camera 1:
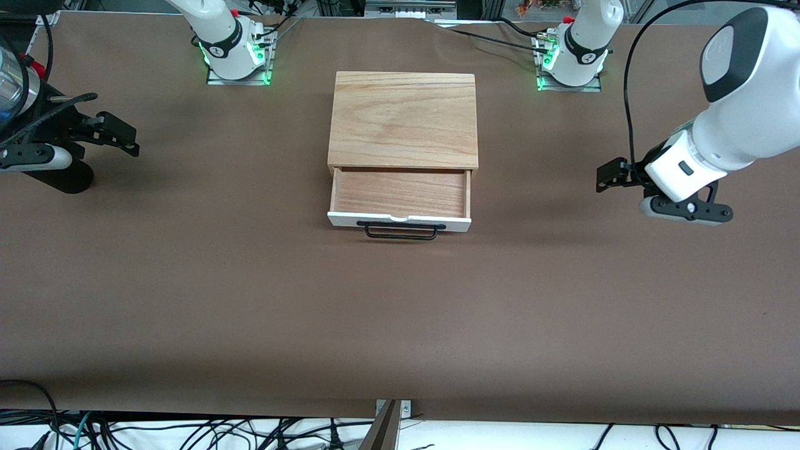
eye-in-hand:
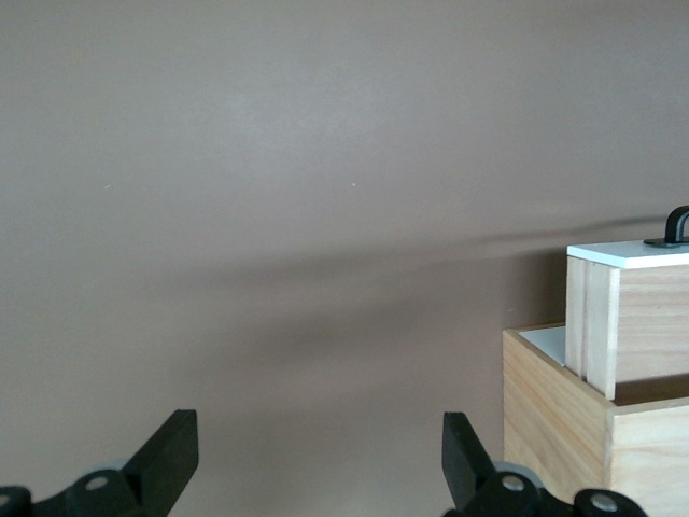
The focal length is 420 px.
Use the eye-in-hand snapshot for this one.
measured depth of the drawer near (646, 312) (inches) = 16
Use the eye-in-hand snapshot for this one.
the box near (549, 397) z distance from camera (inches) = 17
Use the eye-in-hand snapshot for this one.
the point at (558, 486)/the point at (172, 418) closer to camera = point at (172, 418)
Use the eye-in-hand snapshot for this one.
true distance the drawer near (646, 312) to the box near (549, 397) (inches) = 5
